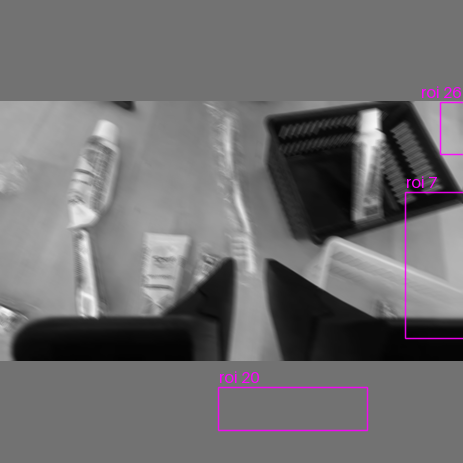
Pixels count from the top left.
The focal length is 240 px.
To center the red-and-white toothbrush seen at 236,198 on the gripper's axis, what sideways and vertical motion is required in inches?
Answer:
0.2 inches to the left, then 0.2 inches up
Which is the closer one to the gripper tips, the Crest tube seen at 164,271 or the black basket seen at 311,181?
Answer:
The Crest tube
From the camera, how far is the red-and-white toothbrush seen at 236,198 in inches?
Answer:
8.8 inches
